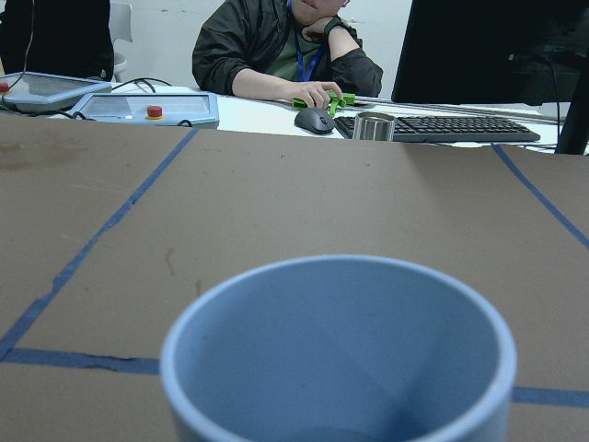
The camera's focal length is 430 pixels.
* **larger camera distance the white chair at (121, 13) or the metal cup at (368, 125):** The white chair.
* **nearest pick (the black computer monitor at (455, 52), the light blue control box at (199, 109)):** The black computer monitor.
